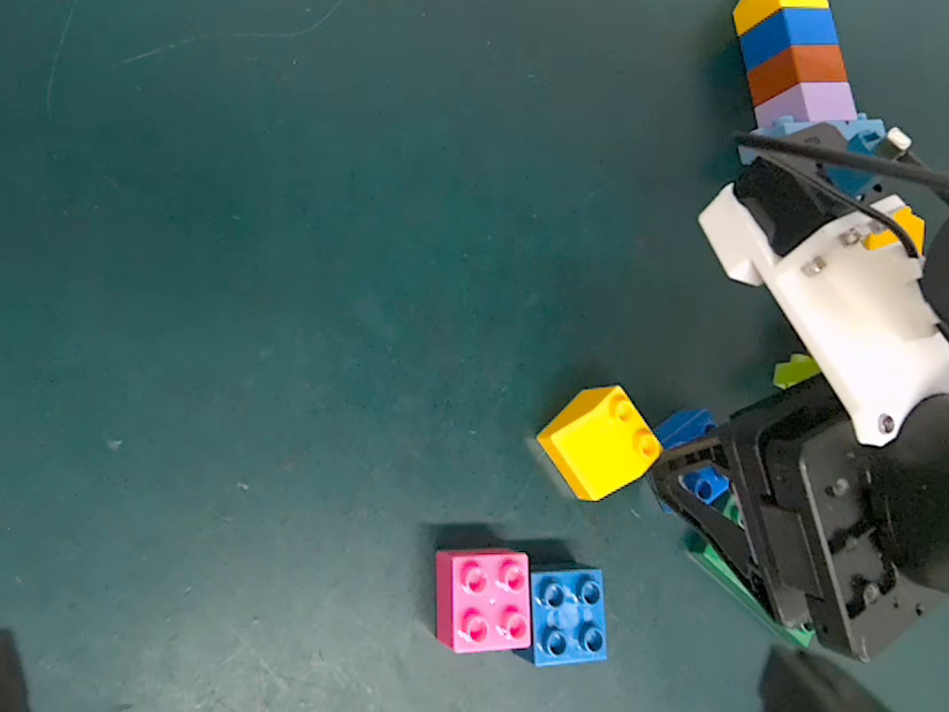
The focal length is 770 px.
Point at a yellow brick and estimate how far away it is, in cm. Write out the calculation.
Location: (600, 445)
Opposite edges: (571, 402), (627, 484)
Span in pixels = sqrt((627 - 571)**2 + (484 - 402)**2) = 99 px
Actual span ~ 3.8 cm
Depth = focal length * actual span / span in pixels = 770 * 3.8 / 99 = 29.6 cm
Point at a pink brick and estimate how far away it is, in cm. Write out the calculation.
Location: (485, 613)
Opposite edges: (437, 602), (528, 600)
Span in pixels = sqrt((528 - 437)**2 + (602 - 600)**2) = 91 px
Actual span ~ 3.6 cm
Depth = focal length * actual span / span in pixels = 770 * 3.6 / 91 = 30.5 cm
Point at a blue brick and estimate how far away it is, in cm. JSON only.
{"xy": [569, 589], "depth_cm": 30.9}
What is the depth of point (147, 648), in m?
0.271
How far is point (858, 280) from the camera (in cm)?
23.9
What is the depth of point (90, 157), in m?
0.298
